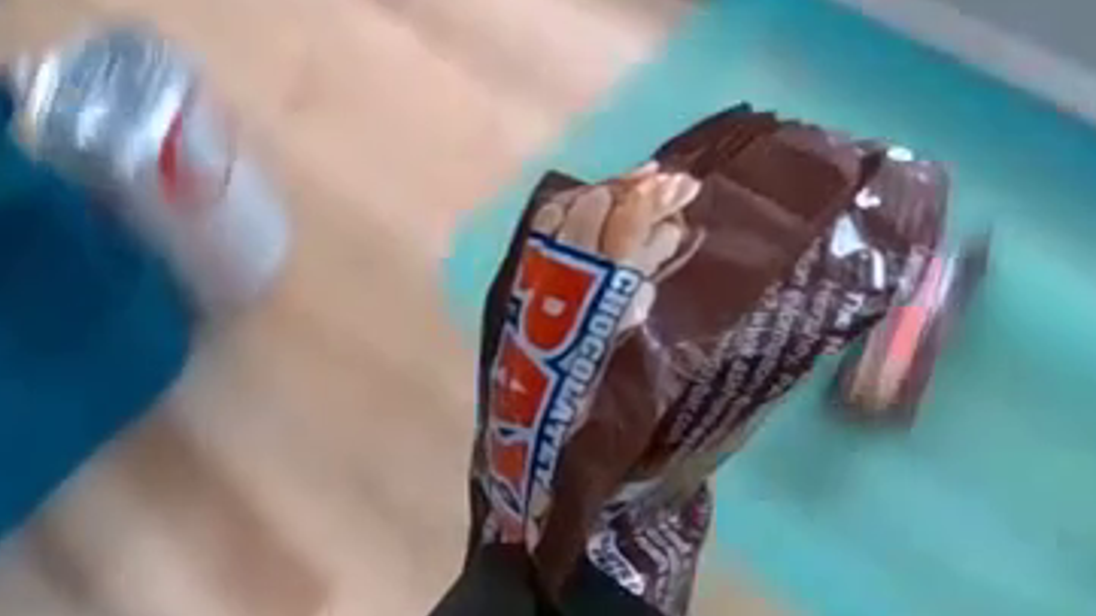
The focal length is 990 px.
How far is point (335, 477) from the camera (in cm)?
41.3
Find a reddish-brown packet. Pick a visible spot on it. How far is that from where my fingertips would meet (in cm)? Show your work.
Where the fingertips would meet: at (543, 584), depth ≈ 10.9 cm
Reddish-brown packet: at (699, 274), depth ≈ 9.8 cm
Ahead = object depth − fingertip depth = 9.8 − 10.9 = -1.1 cm
Right of the fingertips ≈ 1.4 cm
Down from the fingertips ≈ -3.3 cm
Straight-line distance = √(ahead² + right² + down²) = √((-1.1)² + 1.4² + (-3.3)²) = 3.7 cm
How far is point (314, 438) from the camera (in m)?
0.423
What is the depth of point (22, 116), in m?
0.367
